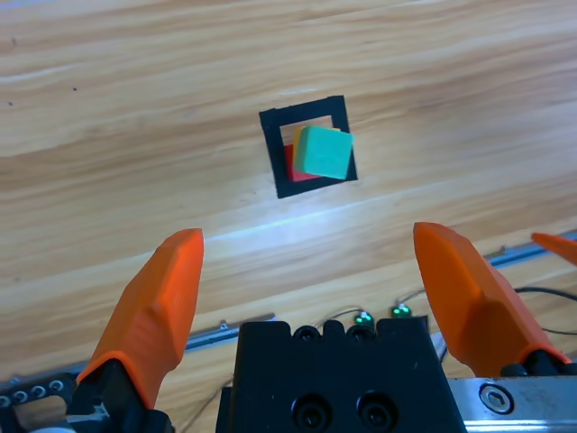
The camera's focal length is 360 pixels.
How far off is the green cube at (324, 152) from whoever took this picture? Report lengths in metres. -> 0.341 m
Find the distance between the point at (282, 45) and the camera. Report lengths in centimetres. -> 39.9 cm
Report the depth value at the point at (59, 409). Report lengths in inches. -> 17.1 in
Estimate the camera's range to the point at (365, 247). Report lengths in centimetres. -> 45.5 cm
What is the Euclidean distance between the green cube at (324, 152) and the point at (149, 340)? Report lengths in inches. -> 10.9 in
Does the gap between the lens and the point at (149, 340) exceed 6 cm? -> yes
